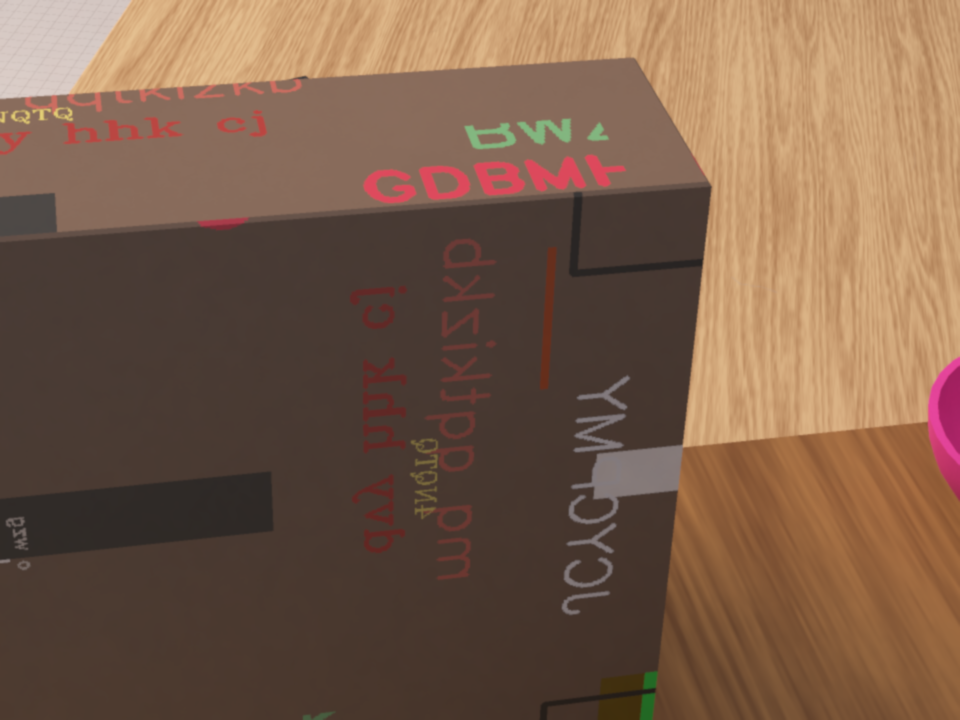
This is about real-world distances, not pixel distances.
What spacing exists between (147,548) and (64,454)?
0.106 ft

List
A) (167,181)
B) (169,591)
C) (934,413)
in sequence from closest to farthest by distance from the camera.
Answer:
(167,181), (169,591), (934,413)

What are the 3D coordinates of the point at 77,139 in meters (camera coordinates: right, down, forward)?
(-0.086, -0.047, 0.416)

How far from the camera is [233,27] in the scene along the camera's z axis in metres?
0.933

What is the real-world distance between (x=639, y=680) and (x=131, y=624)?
129 millimetres

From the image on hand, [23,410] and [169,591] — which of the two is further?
[169,591]

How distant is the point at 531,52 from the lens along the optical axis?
3.019 feet

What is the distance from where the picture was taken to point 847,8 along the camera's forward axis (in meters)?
0.971

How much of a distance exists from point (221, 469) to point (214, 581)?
3.2cm

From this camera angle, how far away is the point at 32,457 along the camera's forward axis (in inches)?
16.29

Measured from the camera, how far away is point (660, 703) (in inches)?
22.41

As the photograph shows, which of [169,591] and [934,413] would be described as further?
[934,413]

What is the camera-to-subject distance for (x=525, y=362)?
16.76 inches

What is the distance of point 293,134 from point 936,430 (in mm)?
282

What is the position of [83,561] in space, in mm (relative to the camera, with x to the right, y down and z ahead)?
(-88, 44, 432)

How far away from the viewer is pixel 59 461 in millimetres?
416

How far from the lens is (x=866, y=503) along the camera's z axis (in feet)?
2.127

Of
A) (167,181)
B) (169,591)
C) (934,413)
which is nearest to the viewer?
(167,181)

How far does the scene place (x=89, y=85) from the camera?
879mm

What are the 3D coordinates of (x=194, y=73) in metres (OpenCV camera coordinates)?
(-0.130, -0.131, 0.892)

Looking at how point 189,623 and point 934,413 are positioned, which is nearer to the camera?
point 189,623

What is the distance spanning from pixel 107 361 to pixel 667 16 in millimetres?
603

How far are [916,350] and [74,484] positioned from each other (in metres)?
0.394
